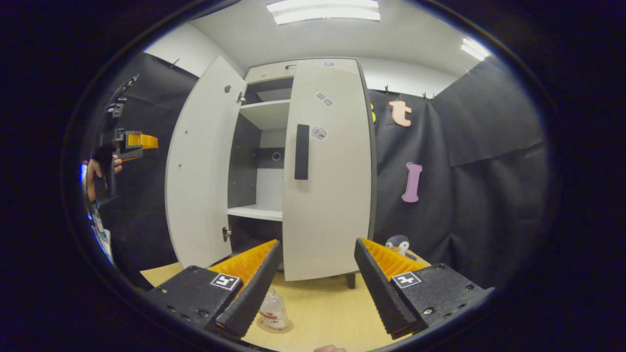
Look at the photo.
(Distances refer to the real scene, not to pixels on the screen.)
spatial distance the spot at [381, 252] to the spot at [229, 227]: 59.7 cm
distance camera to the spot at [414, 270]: 7.4 cm
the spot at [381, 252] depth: 11.1 cm
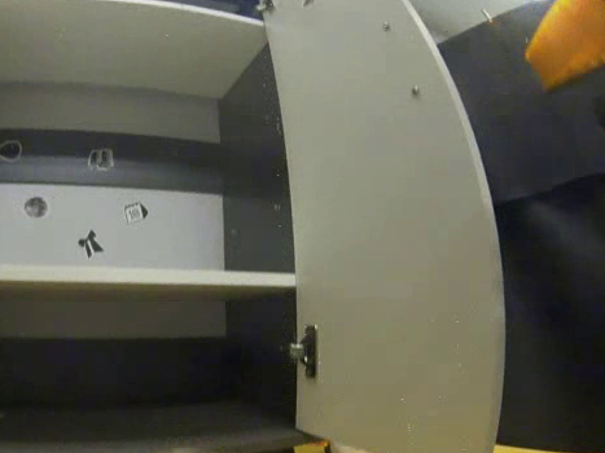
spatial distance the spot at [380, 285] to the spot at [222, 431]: 24.3 cm
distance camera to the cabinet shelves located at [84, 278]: 32.6 cm
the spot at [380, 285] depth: 34.9 cm
